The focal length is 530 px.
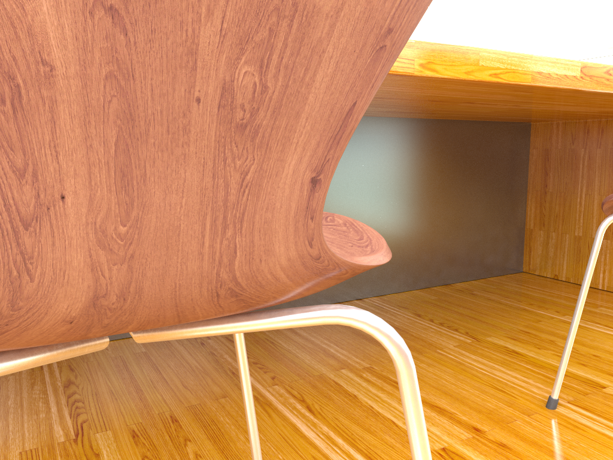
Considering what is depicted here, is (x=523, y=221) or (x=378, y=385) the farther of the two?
(x=523, y=221)

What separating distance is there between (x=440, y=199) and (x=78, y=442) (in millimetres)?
1303

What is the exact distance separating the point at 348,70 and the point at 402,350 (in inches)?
6.4

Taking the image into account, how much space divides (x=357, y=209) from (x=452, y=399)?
0.74 metres

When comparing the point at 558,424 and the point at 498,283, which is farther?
the point at 498,283

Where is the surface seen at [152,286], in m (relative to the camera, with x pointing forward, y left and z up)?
(0.24, 0.07, -0.03)

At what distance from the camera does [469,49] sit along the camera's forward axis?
78 cm

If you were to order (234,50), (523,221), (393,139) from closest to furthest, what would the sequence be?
(234,50), (393,139), (523,221)

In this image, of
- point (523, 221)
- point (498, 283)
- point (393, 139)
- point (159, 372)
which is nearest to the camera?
point (159, 372)

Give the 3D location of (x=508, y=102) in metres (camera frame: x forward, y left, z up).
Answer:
(1.14, -0.43, 0.27)

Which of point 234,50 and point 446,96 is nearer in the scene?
point 234,50

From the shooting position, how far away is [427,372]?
110cm

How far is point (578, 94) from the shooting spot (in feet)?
3.26

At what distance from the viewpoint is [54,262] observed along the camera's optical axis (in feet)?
0.72

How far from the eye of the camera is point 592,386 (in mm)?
1038

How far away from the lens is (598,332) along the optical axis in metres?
1.34

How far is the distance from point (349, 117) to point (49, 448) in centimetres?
80

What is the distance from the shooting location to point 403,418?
914 mm

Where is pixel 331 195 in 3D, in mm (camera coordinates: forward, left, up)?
(1553, -74, 101)

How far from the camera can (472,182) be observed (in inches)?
71.9

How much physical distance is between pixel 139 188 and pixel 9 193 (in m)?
0.05

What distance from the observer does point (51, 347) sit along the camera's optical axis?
0.93 ft

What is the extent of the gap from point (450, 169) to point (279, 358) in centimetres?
94
